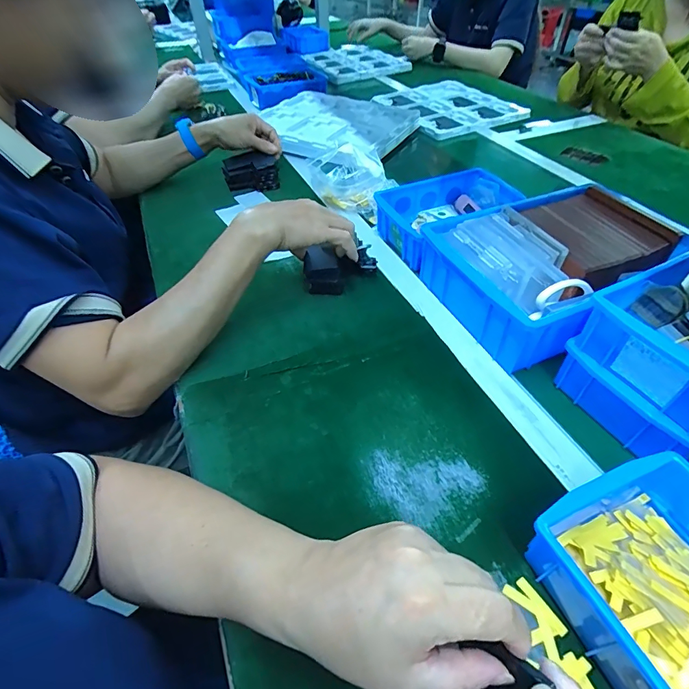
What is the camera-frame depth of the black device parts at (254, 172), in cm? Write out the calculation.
Edge pixels: (222, 171), (278, 171)
True size across the line of sight ≈ 10.4 cm
Size in pixels = 278 − 222 = 56 px
Focal length ≈ 400 px
Distance = focal length × true size / size in pixels = 400 × 10.4 / 56 = 74.3 cm
